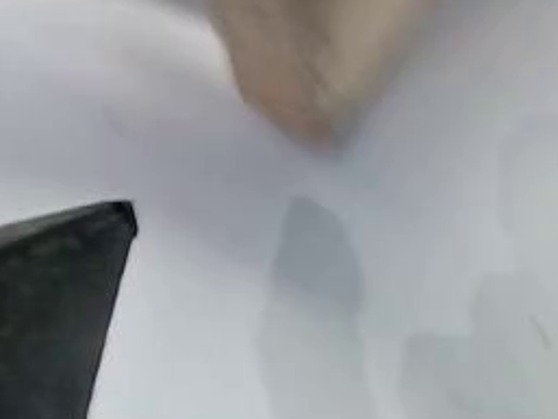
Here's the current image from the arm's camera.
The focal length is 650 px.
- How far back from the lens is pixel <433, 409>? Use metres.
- The distance from the camera to pixel <433, 409> is 0.135 metres.
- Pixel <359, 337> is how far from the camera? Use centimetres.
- Pixel <359, 337> lies at roughly 14.2 centimetres from the camera.
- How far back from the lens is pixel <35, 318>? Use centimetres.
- From the lens, pixel <35, 318> is about 7.6 centimetres away.
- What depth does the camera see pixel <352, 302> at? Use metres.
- The z-distance from the camera to pixel <352, 302> is 0.145 metres.
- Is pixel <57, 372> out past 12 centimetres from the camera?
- no
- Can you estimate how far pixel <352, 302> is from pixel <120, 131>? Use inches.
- From pixel <120, 131> to pixel <352, 302> it is 2.8 inches.
